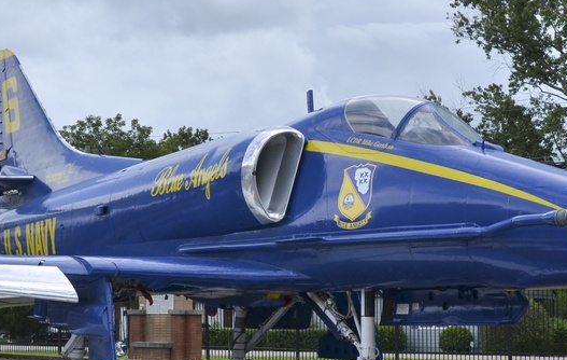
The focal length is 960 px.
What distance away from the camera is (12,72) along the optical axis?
16876mm

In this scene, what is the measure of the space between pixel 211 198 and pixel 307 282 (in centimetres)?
155

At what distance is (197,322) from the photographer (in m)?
25.0

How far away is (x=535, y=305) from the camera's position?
31.8 m

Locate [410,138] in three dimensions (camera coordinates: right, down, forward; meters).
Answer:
(1.20, -0.39, 9.19)

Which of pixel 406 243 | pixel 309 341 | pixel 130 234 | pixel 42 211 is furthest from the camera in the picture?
pixel 309 341

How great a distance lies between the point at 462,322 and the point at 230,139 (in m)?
3.25

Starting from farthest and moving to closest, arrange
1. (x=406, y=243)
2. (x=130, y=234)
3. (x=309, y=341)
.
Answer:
(x=309, y=341) → (x=130, y=234) → (x=406, y=243)

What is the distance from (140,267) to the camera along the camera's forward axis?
10.1 metres

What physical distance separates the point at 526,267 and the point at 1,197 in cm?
1028

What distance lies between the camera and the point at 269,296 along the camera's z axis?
435 inches

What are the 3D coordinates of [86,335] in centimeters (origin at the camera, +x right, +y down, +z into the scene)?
(-213, 168, 1019)

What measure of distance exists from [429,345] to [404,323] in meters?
24.3

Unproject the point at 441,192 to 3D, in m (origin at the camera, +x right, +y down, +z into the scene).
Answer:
(1.41, 0.11, 8.62)

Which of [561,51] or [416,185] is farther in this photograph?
[561,51]

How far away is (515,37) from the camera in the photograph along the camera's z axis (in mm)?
41322

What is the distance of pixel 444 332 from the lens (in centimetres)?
3279

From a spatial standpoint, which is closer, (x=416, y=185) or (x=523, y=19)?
(x=416, y=185)

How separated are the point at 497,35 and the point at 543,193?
3524cm

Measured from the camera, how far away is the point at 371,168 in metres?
9.22

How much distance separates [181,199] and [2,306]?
36.6ft

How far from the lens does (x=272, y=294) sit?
10.6 meters

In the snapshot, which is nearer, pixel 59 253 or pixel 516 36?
pixel 59 253
